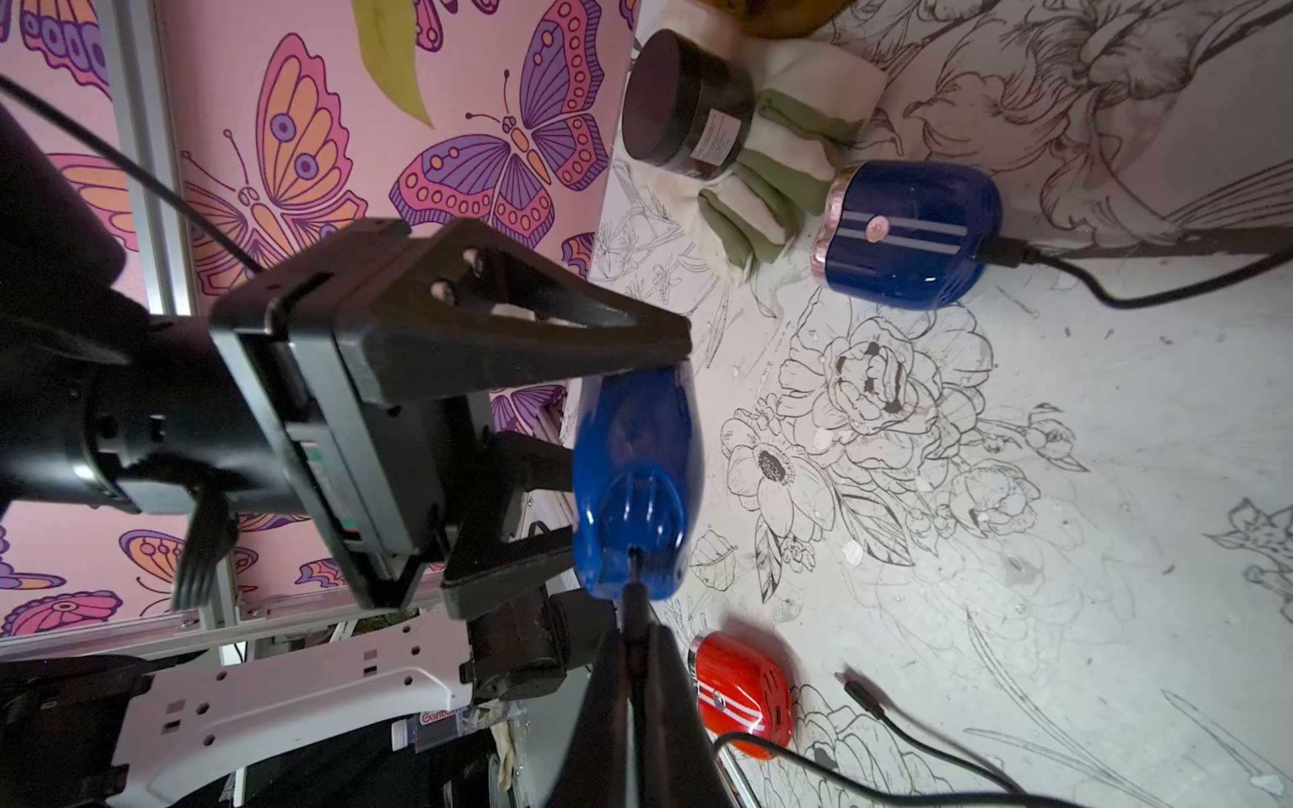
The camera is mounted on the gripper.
A grasp on the black jar requires a jaw opening of about 8 cm.
The camera's distance to the black jar comes out to 27 cm.
